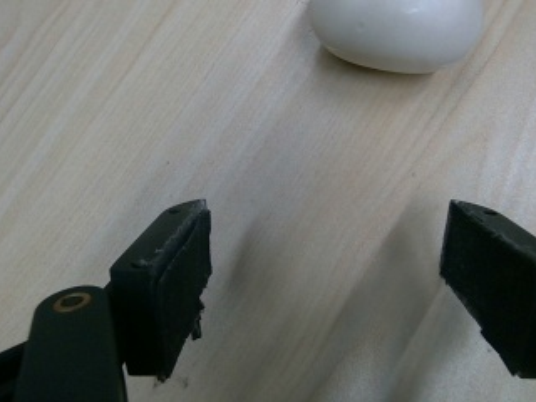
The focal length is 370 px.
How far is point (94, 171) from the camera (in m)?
0.130
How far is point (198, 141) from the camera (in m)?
0.128
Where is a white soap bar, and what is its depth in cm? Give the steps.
Location: (392, 36)
Endpoints: (319, 36), (478, 36)
Size in pixels = 478 - 319 = 159 px
Physical size ≈ 4.7 cm
Depth = focal length * physical size / size in pixels = 370 * 4.7 / 159 = 10.9 cm
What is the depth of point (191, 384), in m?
0.116
